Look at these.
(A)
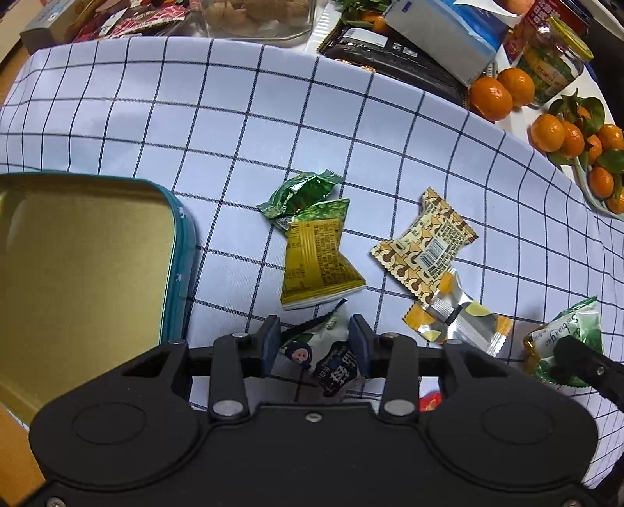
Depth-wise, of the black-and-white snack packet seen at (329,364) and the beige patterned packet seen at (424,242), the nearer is the black-and-white snack packet.
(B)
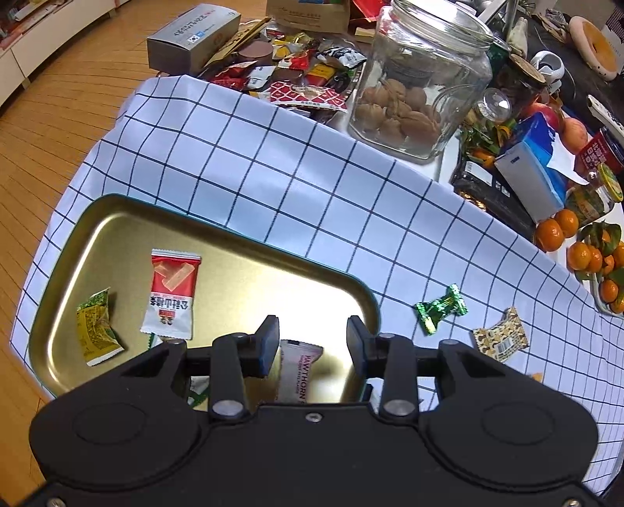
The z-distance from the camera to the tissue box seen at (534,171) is 259 millimeters.
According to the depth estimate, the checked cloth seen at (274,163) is 263 millimeters from the camera.
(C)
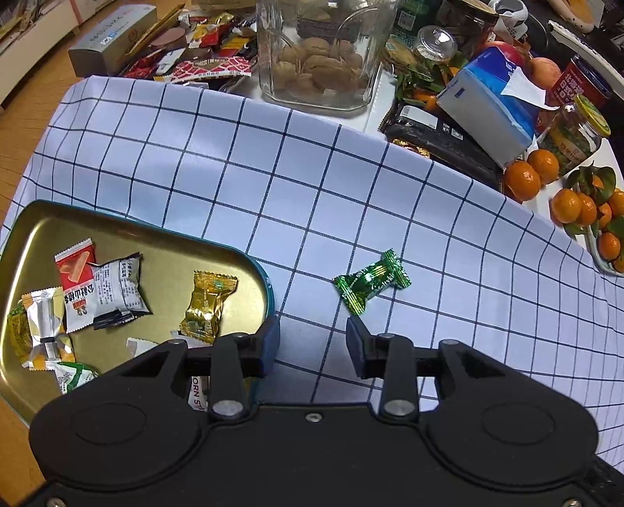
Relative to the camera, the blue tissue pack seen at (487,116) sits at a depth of 221 millimeters.
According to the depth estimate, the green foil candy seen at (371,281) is 211 millimeters from the camera.
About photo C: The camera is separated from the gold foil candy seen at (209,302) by 192 millimeters.
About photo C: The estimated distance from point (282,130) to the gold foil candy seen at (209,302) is 144 millimeters.
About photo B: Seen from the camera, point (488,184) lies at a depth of 303 millimeters.
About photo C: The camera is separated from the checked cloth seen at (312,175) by 232 millimeters.
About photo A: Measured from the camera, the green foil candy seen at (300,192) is 178 millimeters away.
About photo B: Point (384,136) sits 312 millimeters from the camera.
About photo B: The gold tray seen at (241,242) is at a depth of 244 millimeters.
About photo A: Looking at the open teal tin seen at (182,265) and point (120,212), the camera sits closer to the open teal tin seen at (182,265).
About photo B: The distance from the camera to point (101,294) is 209 millimeters.
